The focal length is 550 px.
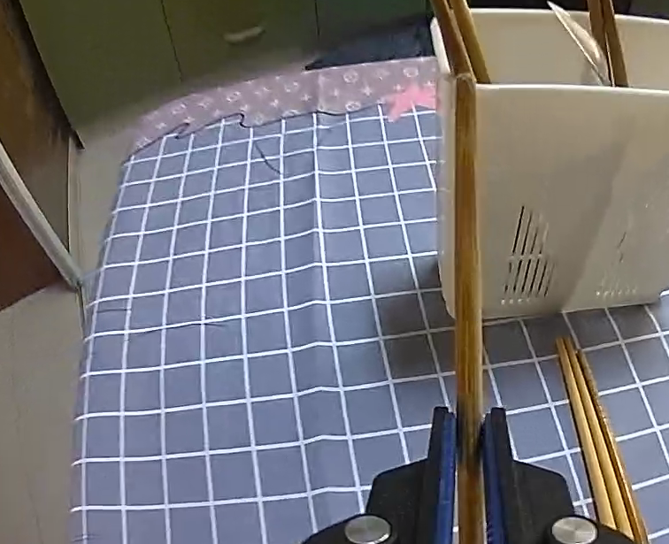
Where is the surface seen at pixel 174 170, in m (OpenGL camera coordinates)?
(-0.128, 0.079, -0.413)

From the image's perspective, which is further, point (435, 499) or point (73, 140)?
point (73, 140)

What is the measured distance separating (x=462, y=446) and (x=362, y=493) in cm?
14.8

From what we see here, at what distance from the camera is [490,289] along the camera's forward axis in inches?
10.54

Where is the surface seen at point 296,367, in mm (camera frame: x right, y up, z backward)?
(-22, -51, -294)

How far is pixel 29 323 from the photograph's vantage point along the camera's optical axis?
50.59 inches

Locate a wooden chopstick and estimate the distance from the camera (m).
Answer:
[468, 279], 0.119 m

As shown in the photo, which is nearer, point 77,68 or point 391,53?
point 77,68

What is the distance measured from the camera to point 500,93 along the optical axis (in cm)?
17.0

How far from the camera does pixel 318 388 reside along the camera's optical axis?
0.285 meters

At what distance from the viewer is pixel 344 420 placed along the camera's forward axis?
0.272 meters

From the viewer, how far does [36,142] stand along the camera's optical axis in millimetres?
1289

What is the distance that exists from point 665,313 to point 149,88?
1.692 meters

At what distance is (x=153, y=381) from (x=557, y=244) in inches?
9.15

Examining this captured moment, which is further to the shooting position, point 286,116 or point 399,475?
point 286,116

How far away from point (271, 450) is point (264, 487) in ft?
0.065

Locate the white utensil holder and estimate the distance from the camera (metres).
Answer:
[604,180], 0.201 metres

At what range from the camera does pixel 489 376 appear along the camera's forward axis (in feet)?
0.900

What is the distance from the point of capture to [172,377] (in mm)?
302
